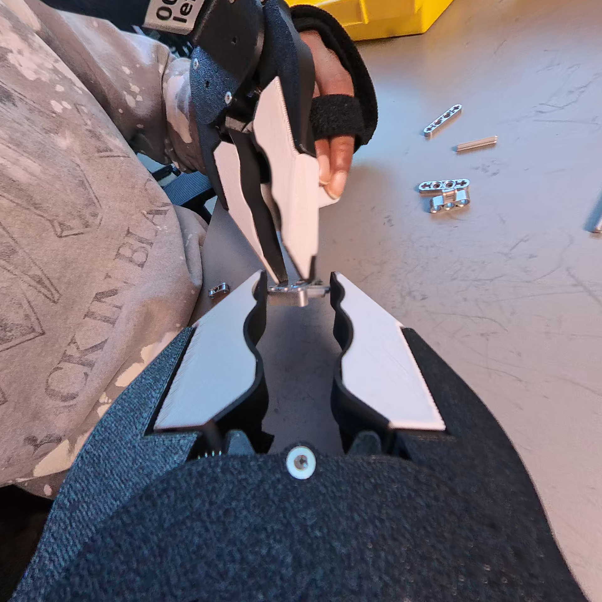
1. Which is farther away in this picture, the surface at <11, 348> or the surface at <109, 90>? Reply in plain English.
The farther one is the surface at <109, 90>.
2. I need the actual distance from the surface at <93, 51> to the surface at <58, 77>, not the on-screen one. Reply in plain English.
~7.1 cm
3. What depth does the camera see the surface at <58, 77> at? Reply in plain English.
Looks like 21.0 cm.
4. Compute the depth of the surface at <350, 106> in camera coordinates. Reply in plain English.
Maybe 15.0 cm.
